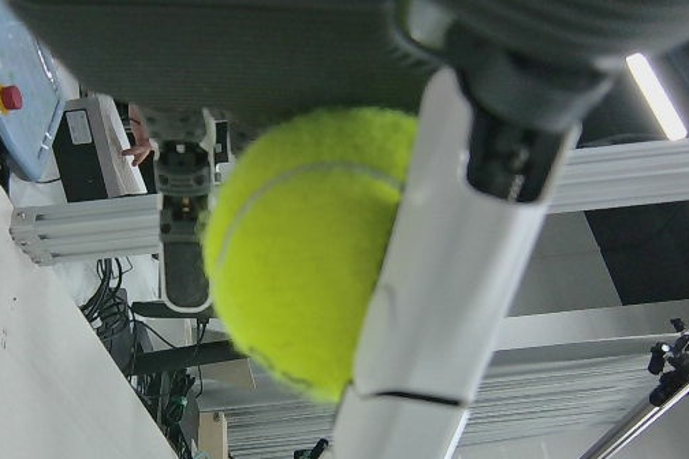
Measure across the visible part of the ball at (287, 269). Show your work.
Real size: about 5.2 cm
Edge pixels: (261, 364), (331, 109)
Size in the image = sqrt((331 - 261)^2 + (364 - 109)^2) = 264 px
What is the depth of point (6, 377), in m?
0.593
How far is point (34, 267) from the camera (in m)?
0.679
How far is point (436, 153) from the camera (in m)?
0.088
